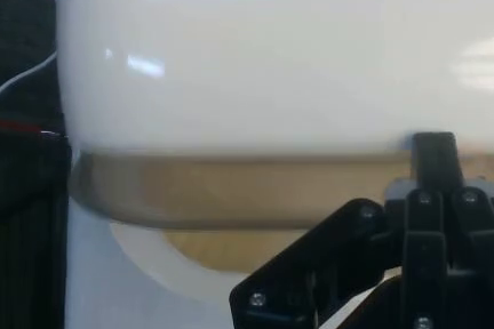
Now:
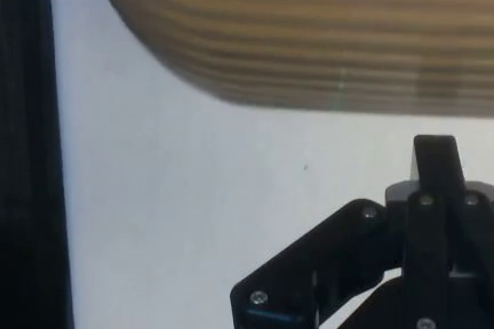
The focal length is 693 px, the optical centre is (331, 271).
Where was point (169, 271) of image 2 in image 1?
out of view
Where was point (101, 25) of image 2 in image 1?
[107, 266]
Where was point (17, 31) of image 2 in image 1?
[30, 285]
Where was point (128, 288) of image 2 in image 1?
out of view
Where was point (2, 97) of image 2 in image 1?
out of view
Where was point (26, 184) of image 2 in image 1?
out of view
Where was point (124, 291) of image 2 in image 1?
out of view
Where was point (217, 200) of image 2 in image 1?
out of view
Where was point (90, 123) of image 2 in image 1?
out of view
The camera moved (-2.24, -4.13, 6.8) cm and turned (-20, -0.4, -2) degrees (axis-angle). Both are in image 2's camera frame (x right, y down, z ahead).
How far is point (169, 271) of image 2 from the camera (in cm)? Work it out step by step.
Match in image 1: out of view, so can't triangulate
Depth by eye: about 58.9 cm
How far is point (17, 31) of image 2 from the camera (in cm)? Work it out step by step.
Match in image 1: (30, 285)
Lens distortion: small
With the camera's turn undone = (30, 285) rotated by (20, 0.4, 2) degrees = (22, 23)
Disparity in y = 23 - 31 = -8 px, too small to triangulate
Depth by eye: about 119.8 cm
